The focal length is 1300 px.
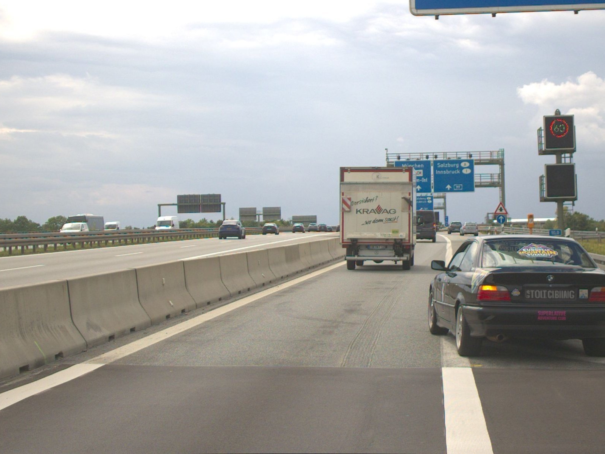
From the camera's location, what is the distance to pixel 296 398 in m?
11.1

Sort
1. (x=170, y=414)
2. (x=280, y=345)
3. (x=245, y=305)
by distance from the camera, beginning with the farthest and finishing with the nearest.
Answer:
(x=245, y=305) → (x=280, y=345) → (x=170, y=414)

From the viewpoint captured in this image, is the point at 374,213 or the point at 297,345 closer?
the point at 297,345

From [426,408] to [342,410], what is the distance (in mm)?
679

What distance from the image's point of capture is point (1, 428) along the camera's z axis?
9552 millimetres

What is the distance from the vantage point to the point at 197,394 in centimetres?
1122

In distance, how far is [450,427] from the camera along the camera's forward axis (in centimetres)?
958

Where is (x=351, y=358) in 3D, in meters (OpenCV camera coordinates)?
(0.54, 1.44, 14.32)

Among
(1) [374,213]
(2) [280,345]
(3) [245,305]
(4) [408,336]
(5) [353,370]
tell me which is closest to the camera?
(5) [353,370]

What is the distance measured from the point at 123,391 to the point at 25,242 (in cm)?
4746

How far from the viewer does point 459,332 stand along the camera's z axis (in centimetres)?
1615

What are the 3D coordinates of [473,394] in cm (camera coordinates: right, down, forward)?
(149, 146, 1133)

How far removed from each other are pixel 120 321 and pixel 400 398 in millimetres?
6399

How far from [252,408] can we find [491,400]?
6.78 feet

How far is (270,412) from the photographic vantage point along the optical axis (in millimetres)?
10235

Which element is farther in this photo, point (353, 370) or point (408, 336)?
point (408, 336)

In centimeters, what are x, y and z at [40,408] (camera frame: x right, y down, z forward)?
(-213, 146, 1050)

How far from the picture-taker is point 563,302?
13279 mm

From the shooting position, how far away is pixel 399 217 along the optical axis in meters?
38.0

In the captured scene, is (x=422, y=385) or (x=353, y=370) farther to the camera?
(x=353, y=370)

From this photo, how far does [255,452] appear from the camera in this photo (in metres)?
8.48

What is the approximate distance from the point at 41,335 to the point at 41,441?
15.6 feet

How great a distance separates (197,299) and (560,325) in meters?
9.44
